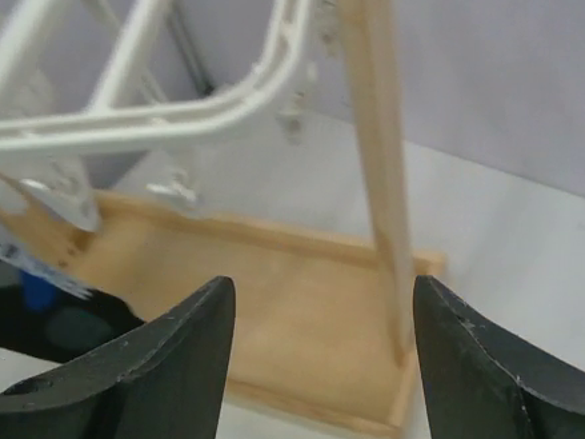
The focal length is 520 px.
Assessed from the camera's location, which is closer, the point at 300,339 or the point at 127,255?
the point at 300,339

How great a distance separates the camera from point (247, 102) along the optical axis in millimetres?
227

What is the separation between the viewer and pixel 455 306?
0.365ft

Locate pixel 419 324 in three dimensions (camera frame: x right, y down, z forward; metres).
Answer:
(0.033, 0.028, 0.135)

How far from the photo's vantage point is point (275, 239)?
747 millimetres

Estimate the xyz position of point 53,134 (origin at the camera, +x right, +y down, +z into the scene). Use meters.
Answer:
(-0.114, -0.041, 0.258)

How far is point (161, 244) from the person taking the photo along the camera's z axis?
81.6 centimetres

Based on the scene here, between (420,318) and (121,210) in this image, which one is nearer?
(420,318)

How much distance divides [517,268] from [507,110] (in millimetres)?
213

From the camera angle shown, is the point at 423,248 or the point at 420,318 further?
the point at 423,248

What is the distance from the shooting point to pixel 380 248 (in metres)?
0.431

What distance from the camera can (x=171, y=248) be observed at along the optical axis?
0.807 meters

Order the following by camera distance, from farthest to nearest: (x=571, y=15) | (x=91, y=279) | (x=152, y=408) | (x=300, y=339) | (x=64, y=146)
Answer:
1. (x=91, y=279)
2. (x=300, y=339)
3. (x=571, y=15)
4. (x=64, y=146)
5. (x=152, y=408)

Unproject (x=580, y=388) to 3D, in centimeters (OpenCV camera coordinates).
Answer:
(3.9, 2.3, 6.7)

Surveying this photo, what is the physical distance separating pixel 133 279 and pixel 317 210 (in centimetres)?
28.9

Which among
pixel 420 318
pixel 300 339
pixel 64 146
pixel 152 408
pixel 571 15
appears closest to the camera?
pixel 152 408

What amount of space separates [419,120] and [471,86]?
118mm

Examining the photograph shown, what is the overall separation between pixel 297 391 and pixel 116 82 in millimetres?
455

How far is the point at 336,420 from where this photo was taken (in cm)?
54.7

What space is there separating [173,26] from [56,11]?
2.186 ft

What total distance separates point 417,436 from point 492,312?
0.585ft

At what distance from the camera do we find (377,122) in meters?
0.321

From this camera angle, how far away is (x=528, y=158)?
71.6 cm
